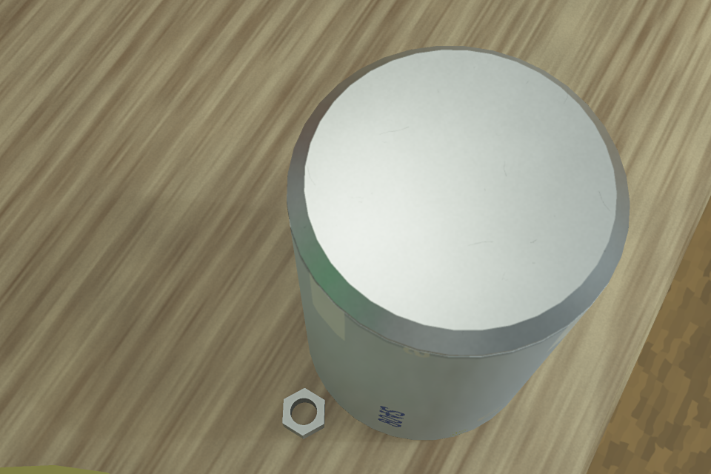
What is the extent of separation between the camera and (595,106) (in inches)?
12.38

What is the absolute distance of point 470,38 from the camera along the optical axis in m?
0.326

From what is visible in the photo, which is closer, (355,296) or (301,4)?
(355,296)

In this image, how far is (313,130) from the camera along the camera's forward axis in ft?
0.604

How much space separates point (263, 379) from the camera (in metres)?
0.274

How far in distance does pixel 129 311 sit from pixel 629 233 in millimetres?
173

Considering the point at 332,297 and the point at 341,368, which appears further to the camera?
the point at 341,368

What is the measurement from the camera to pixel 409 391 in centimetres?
20.3

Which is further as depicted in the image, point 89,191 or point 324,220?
point 89,191

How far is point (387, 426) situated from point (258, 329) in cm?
5.7

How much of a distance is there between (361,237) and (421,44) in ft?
0.557

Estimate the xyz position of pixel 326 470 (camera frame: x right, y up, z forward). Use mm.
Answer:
(-9, -72, 263)

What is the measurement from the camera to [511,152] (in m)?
0.182

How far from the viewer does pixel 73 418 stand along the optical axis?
26.8 centimetres

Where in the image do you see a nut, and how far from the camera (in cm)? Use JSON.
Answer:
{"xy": [297, 400], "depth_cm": 26.5}

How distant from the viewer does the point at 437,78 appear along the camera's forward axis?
18.9 centimetres

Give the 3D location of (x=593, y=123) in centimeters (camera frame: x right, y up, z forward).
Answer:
(5.2, 2.5, 18.5)

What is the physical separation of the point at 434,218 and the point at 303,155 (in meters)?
0.032
